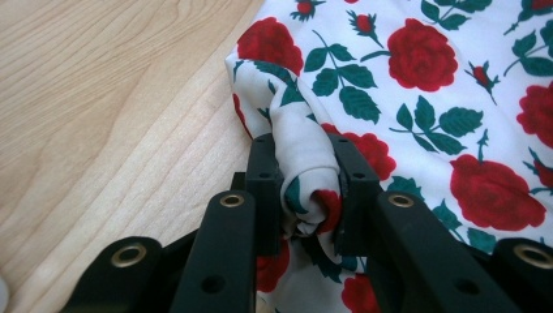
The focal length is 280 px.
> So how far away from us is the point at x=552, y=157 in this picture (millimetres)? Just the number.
116
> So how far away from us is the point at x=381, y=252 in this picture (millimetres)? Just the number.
70
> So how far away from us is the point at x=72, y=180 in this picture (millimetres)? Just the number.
111
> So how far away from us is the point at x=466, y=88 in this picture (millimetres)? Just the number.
128
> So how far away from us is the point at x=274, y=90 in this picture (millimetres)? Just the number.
98
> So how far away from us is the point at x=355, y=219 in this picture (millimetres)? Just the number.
77
